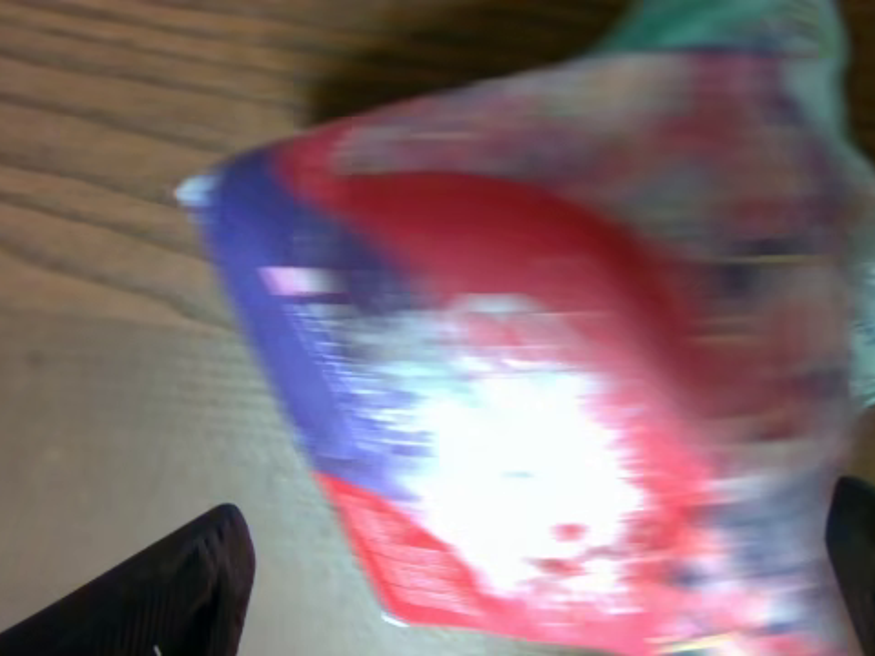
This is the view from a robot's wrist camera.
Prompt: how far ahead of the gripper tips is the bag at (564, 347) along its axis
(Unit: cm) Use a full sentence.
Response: Ignoring sideways offset, the bag at (564, 347) is ahead of the fingertips along the gripper's axis by 1.8 cm.

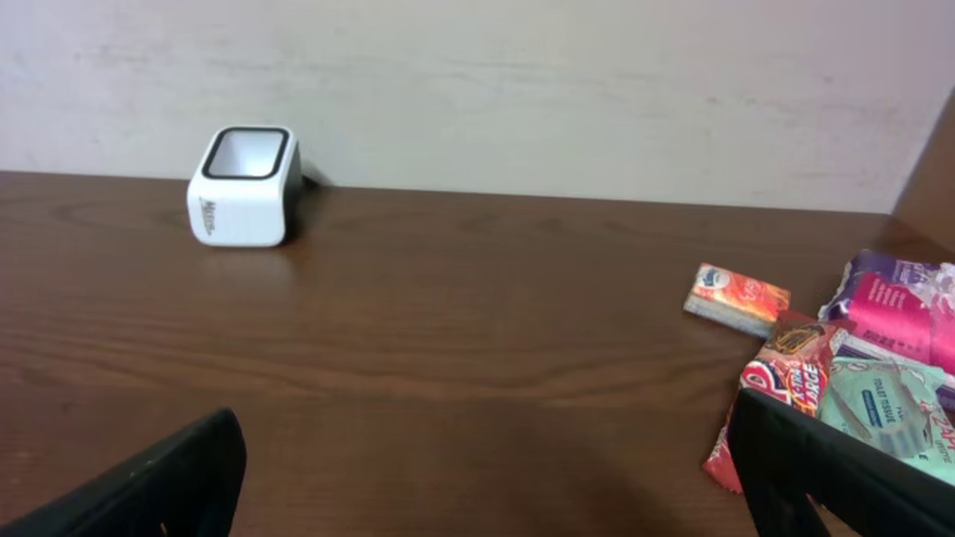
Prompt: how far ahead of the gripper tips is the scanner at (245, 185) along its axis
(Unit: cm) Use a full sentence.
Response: Ignoring sideways offset, the scanner at (245, 185) is ahead of the fingertips along the gripper's axis by 34.9 cm.

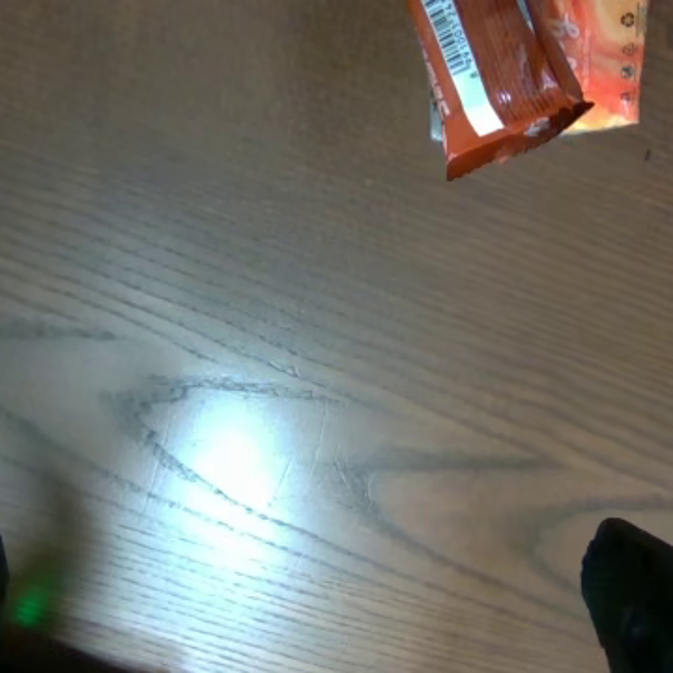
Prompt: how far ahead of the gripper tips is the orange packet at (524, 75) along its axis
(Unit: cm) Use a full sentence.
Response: Ignoring sideways offset, the orange packet at (524, 75) is ahead of the fingertips along the gripper's axis by 14.6 cm.

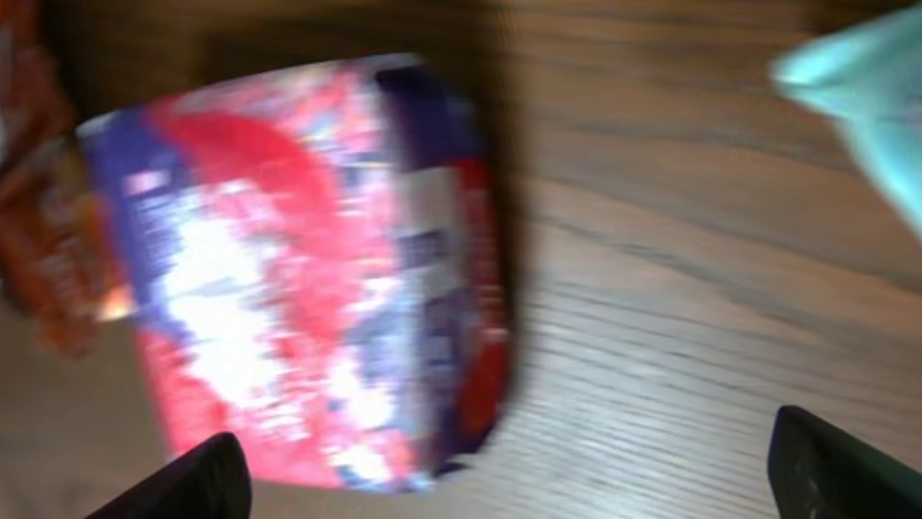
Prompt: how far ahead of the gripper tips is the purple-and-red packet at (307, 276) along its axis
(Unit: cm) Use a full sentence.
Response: Ignoring sideways offset, the purple-and-red packet at (307, 276) is ahead of the fingertips along the gripper's axis by 7.1 cm.

